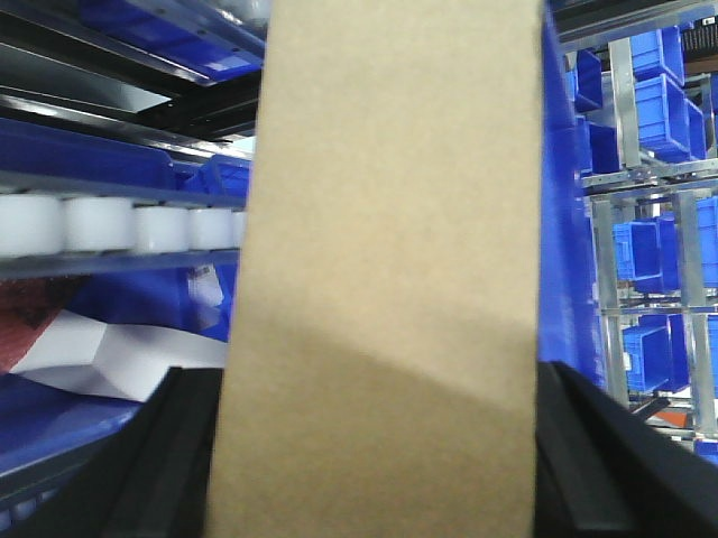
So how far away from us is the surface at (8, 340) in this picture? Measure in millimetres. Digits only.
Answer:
691
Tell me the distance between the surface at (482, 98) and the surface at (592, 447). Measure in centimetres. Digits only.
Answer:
5.9
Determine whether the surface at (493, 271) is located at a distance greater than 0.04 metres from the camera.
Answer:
yes
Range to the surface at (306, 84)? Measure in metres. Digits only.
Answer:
0.095
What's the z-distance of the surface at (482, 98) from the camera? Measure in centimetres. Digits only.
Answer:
9.3
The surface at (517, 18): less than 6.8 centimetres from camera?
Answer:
no
